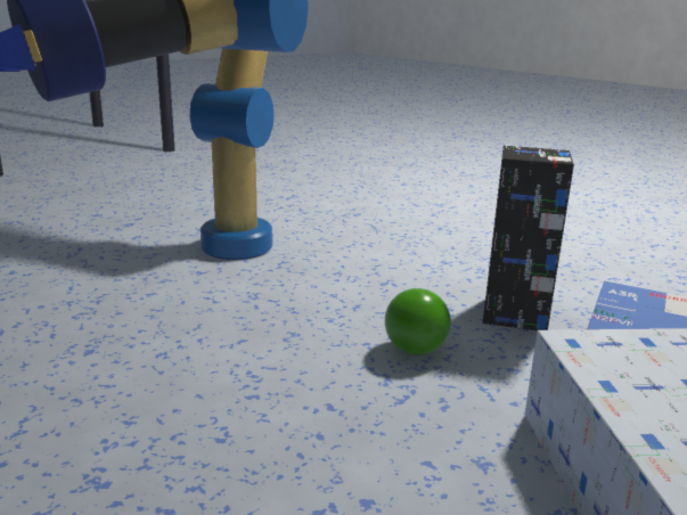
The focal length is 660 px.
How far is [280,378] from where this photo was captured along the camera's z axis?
0.641 metres

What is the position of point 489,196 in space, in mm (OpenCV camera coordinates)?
(280, -117, 1260)

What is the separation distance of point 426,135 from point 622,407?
1429 millimetres

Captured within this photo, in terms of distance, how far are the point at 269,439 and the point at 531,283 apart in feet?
1.136

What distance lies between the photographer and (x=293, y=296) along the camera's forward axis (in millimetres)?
816

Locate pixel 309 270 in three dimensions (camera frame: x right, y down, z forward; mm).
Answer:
(-46, 18, 895)

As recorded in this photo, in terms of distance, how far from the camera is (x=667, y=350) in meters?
0.536

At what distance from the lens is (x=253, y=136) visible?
2.863 feet

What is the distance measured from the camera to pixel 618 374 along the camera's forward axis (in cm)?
49.9

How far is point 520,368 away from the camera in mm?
671

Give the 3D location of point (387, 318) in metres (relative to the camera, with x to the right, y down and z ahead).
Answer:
(0.046, 0.062, 0.675)

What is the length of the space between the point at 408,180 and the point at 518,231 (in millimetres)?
657

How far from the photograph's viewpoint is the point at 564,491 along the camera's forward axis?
0.504 m

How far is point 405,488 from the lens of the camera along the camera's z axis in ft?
1.649

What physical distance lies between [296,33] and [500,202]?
276 mm

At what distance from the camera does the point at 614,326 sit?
660 millimetres

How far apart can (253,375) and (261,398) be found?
4.1 cm
